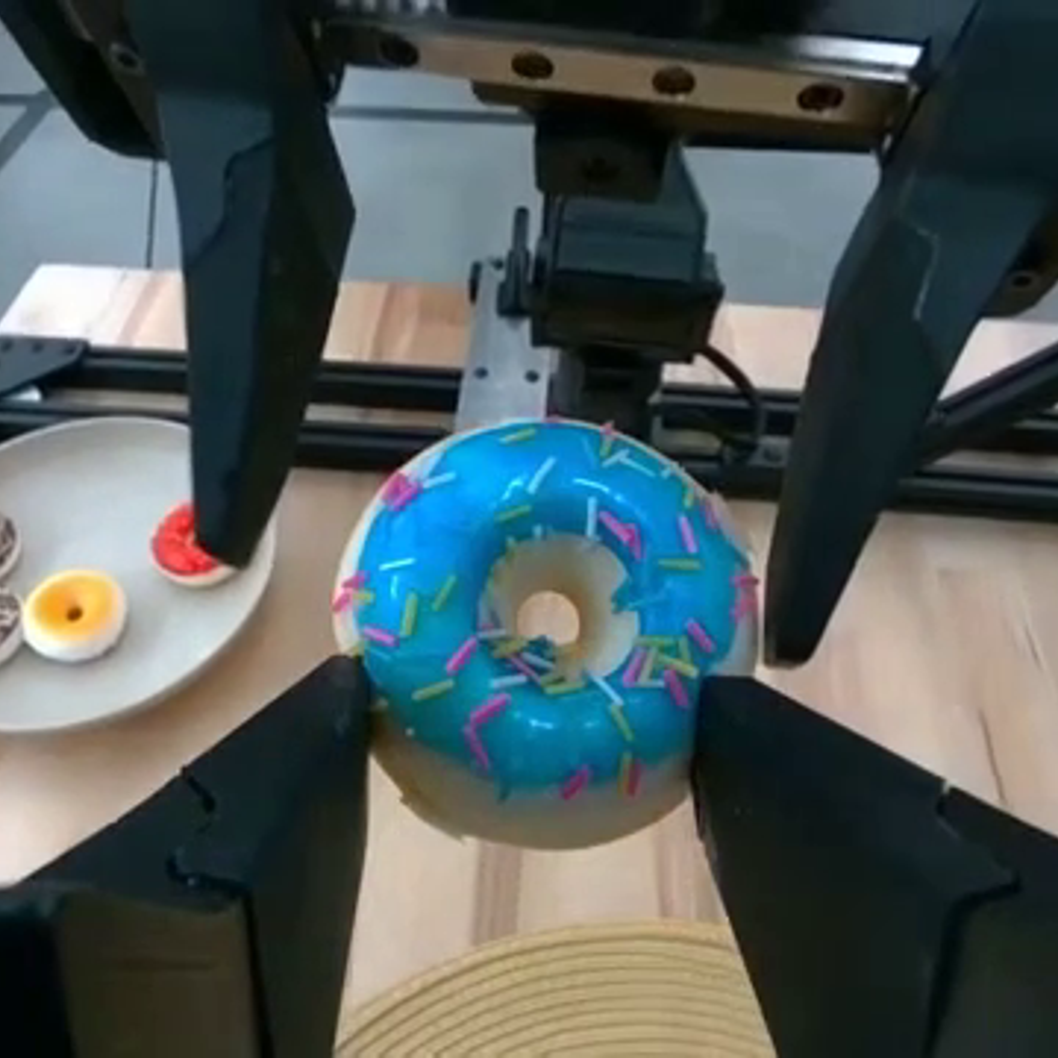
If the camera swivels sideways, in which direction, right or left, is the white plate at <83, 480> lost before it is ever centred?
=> Right.
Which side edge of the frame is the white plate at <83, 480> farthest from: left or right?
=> Right.
